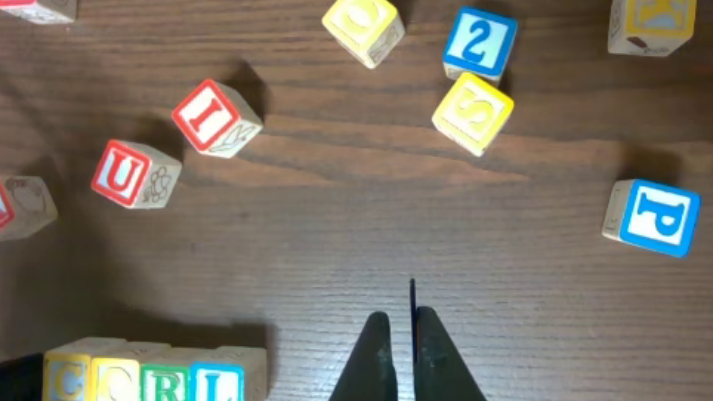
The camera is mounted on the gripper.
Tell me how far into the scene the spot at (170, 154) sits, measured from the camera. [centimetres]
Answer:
29.8 centimetres.
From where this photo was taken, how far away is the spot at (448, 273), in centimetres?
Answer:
25.9 centimetres.
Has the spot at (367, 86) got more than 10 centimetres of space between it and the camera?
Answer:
Yep.
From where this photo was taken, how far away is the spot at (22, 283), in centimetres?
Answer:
32.2 centimetres.
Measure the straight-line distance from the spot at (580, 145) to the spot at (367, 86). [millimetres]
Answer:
120 millimetres.
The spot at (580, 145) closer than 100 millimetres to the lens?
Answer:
Nope.
